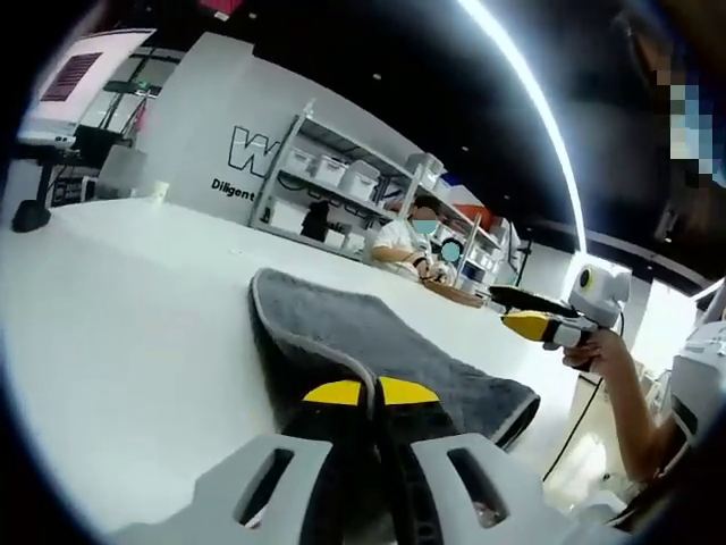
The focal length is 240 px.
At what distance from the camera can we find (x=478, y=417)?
15.9cm

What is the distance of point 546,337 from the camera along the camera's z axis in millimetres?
189

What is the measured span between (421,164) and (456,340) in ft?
8.930

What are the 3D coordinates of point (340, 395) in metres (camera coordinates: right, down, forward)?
(-0.011, 0.049, 0.087)

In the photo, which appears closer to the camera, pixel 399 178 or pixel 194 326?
pixel 194 326

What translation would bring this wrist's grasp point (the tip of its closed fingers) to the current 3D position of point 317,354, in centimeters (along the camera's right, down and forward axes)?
(-2.8, 0.0, 1.5)

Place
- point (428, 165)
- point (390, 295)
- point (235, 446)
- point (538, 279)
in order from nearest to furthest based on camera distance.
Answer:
point (235, 446) < point (390, 295) < point (428, 165) < point (538, 279)

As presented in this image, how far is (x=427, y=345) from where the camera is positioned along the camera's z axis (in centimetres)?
30.4

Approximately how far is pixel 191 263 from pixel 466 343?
20.82 inches

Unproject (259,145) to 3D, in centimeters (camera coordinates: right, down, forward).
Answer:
(-122.7, -143.9, 226.1)

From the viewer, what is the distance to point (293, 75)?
6.953 ft

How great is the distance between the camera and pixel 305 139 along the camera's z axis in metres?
2.433

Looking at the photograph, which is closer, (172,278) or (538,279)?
(172,278)

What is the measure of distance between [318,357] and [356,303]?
242mm

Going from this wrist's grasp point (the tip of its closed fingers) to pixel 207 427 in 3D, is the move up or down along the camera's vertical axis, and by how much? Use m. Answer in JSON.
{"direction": "down", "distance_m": 0.031}

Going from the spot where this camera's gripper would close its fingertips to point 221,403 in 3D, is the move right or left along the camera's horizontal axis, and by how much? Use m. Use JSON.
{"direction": "left", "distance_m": 0.084}

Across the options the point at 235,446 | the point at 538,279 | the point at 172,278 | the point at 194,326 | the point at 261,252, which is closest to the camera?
the point at 235,446

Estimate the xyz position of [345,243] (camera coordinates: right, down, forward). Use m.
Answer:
(-0.260, -0.347, 2.859)

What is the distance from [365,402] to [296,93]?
3.217 meters

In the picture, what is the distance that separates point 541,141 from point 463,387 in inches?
125.28

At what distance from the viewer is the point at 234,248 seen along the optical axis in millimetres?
501

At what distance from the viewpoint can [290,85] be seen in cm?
216.4

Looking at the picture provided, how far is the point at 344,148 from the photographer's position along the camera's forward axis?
2505mm

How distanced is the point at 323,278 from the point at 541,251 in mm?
6126

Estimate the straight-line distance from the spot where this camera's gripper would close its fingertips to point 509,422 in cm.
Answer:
14.0

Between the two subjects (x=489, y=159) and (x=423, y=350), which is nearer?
(x=423, y=350)

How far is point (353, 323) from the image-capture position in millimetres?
306
